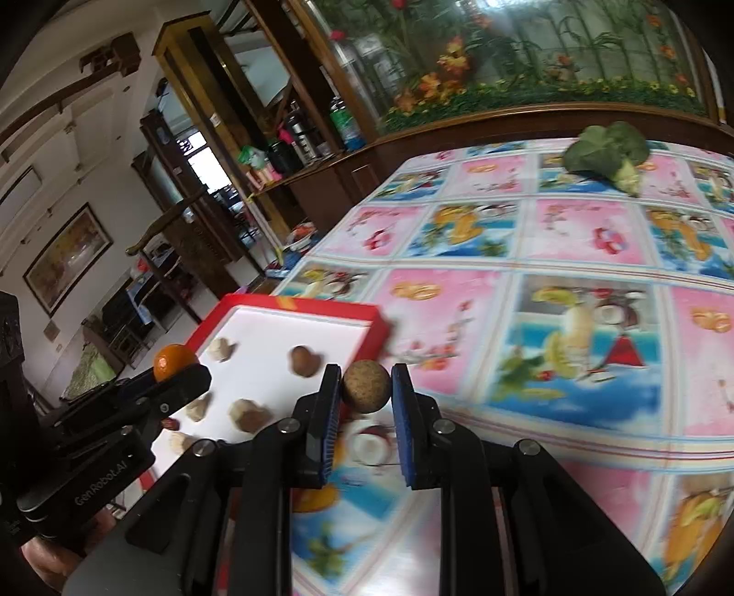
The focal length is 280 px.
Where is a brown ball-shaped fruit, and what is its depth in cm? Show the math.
Pixel: (368, 388)
Edges: (367, 360), (367, 413)
Span in pixels = 413 - 360 = 53 px
Physical span ≈ 2.3 cm
Depth = focal length × physical span / span in pixels = 280 × 2.3 / 53 = 12.2 cm
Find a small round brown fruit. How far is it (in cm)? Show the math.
Pixel: (304, 363)
Edges: (289, 353), (317, 371)
Span in pixels = √((317 - 289)² + (371 - 353)²) = 33 px
Physical span ≈ 2.8 cm
Depth = focal length × physical span / span in pixels = 280 × 2.8 / 33 = 23.8 cm
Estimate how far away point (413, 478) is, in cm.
6.2
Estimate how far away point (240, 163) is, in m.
1.797
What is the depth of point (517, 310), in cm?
19.8
